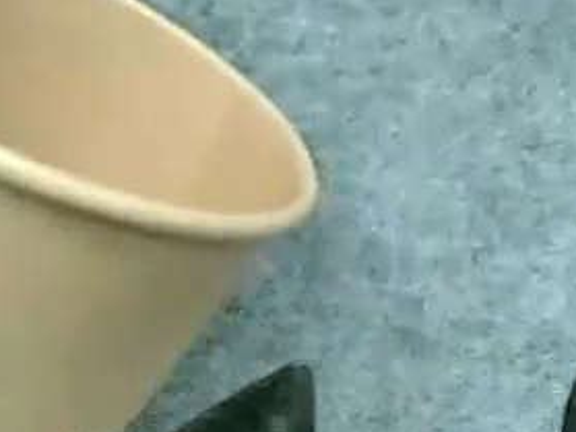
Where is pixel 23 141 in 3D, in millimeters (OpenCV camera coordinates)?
(-44, -12, 161)

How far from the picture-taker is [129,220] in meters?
0.097

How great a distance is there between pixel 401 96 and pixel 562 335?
0.054m

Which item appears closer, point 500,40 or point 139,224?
point 139,224

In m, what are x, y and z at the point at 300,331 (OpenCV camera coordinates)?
(0.002, 0.021, 0.171)

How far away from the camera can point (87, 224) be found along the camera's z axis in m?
0.095

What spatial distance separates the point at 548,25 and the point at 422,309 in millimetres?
55

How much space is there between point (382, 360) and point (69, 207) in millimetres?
92

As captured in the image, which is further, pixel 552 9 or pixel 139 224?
pixel 552 9

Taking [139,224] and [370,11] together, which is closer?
[139,224]

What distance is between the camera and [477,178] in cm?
16.2

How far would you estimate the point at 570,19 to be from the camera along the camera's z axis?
15.5 cm

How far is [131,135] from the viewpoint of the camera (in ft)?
0.525

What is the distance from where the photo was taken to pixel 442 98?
15.9 cm

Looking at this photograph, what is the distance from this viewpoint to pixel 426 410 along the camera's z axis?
0.173 metres

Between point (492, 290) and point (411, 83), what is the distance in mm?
40

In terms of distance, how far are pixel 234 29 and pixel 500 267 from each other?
63mm

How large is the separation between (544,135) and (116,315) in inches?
3.41

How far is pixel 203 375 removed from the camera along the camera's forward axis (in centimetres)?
17.4

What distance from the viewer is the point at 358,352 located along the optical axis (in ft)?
0.561

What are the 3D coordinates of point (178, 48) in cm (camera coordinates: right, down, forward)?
(-1.8, -2.7, 15.6)
